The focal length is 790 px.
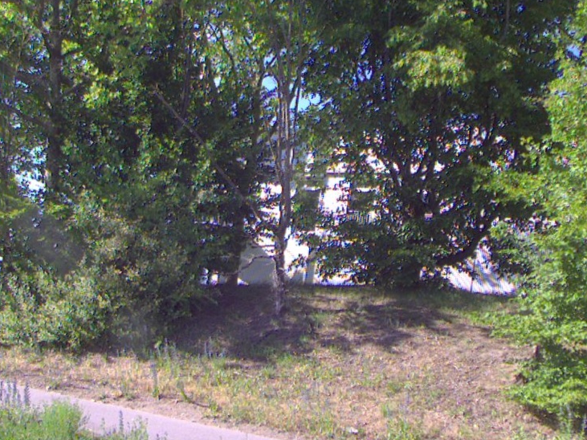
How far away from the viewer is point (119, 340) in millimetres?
13685

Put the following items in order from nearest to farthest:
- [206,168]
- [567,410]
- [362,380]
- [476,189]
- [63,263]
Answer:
[567,410], [362,380], [476,189], [63,263], [206,168]

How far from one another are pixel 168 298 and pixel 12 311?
297 cm

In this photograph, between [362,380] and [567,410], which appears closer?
[567,410]

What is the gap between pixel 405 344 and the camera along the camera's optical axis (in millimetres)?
12891

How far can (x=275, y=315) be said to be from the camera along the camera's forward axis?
14.3 m

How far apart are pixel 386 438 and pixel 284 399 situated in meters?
1.98

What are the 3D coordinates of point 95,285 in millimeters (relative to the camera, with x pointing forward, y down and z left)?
(13630, 1090, 3460)

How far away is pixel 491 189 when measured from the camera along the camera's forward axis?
40.3 feet

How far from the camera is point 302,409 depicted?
1072 centimetres

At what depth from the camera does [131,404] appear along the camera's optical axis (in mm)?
11058

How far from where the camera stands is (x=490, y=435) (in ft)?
32.7

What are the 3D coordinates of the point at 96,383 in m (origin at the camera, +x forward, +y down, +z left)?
(11.86, 2.41, 3.05)

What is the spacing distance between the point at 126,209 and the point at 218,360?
333cm

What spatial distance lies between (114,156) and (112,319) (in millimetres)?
3267

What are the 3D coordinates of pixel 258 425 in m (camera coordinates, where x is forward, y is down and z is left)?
(10.22, 2.59, 0.45)

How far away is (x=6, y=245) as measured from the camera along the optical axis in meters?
15.2

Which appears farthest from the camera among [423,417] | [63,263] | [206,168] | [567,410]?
[206,168]

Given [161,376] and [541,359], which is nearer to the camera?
[541,359]

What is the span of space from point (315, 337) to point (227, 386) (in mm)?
2312

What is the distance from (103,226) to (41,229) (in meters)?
3.84

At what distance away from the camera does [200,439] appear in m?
9.06

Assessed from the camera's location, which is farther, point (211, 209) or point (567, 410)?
point (211, 209)
